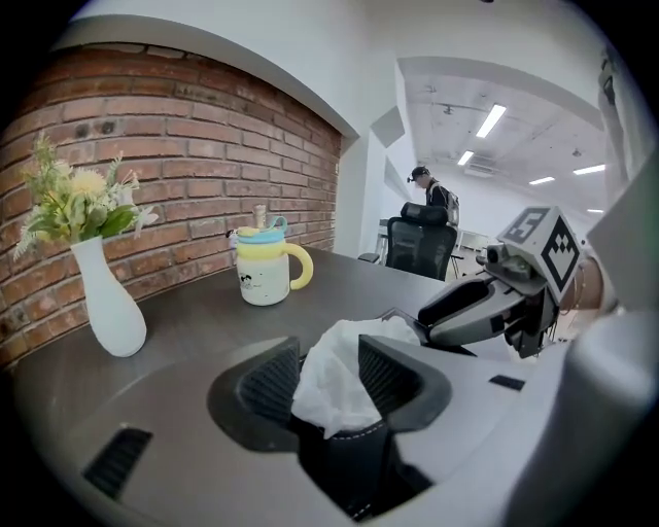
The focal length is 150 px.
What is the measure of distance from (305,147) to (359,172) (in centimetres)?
38.3

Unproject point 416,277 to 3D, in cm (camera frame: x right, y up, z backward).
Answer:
(32.5, -5.0, -53.7)

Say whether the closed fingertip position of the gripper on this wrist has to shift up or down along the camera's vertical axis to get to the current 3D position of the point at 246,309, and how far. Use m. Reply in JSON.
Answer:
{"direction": "down", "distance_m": 0.047}

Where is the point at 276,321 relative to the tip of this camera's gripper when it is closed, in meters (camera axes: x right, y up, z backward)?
(-0.114, -0.062, -0.182)

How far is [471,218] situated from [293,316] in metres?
5.924

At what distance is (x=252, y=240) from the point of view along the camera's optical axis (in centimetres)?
28.2

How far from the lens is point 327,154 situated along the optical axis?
0.798m

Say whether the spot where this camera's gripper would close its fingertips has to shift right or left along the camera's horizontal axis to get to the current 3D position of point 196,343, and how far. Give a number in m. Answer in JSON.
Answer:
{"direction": "left", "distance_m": 0.242}

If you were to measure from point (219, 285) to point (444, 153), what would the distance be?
5.854 meters

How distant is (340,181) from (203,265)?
89.6 centimetres

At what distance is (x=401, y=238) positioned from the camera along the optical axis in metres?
1.113

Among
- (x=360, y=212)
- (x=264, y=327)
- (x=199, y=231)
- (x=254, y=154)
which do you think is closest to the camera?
(x=264, y=327)

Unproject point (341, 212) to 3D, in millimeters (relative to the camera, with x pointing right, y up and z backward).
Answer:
(78, 346, -1007)

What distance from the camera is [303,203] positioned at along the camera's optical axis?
0.744 m

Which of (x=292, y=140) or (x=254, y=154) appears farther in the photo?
(x=292, y=140)

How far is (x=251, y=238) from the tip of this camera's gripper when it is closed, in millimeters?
256

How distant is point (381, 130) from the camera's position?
0.815m

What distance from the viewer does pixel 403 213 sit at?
1.103 metres

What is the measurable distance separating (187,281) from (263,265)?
31.2 centimetres

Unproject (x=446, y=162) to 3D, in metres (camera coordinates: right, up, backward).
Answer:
(3.679, 3.226, -3.688)

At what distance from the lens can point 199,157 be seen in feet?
1.019

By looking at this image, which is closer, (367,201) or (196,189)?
(196,189)

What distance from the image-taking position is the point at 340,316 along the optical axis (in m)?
0.323

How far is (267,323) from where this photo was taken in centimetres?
28.3

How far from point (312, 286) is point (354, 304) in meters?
0.131

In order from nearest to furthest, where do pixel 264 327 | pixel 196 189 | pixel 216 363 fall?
pixel 216 363 → pixel 264 327 → pixel 196 189

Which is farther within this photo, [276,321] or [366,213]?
[366,213]
